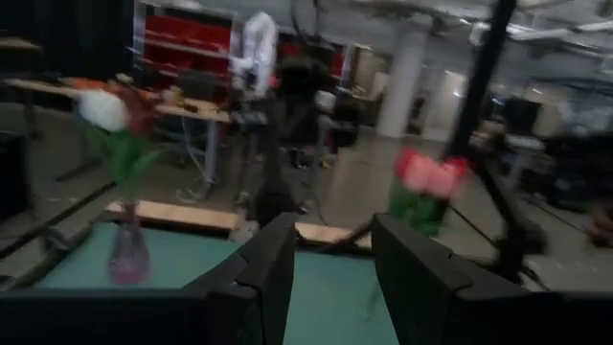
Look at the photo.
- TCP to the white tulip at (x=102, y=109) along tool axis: 313 mm
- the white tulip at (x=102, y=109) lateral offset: Left 282 mm
